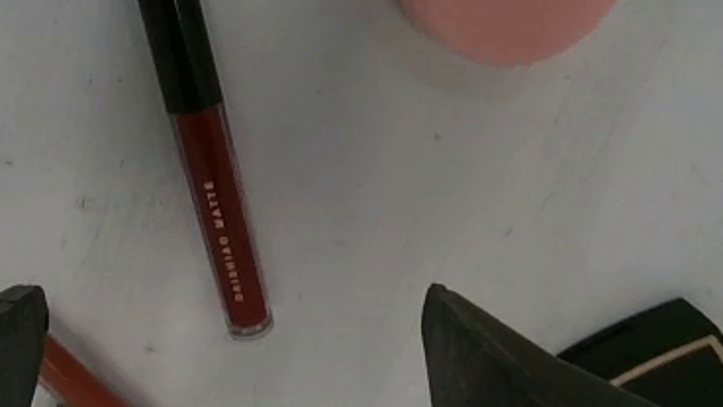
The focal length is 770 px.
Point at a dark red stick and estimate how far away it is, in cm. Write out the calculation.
Location: (208, 161)
Endpoints: (176, 141), (228, 129)
Size in pixels = sqrt((228 - 176)**2 + (141 - 129)**2) = 53 px
True size ~ 1.2 cm
Depth = focal length * true size / size in pixels = 770 * 1.2 / 53 = 17.4 cm
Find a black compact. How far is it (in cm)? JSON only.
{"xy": [678, 343], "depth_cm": 22.1}
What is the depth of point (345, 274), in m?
0.213
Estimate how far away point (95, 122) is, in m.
0.185
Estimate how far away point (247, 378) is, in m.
0.224
